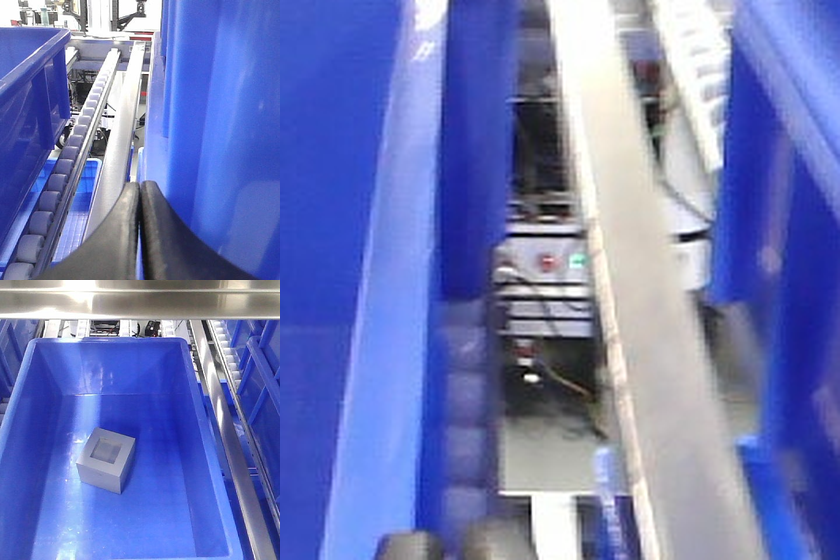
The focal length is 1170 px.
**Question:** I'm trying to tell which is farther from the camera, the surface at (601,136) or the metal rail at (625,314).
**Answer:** the surface at (601,136)

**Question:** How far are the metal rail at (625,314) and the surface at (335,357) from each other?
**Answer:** 123 mm

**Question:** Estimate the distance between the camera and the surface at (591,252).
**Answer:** 556 mm

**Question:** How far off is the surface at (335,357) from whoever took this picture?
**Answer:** 484 mm

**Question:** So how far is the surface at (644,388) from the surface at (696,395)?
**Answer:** 20 mm

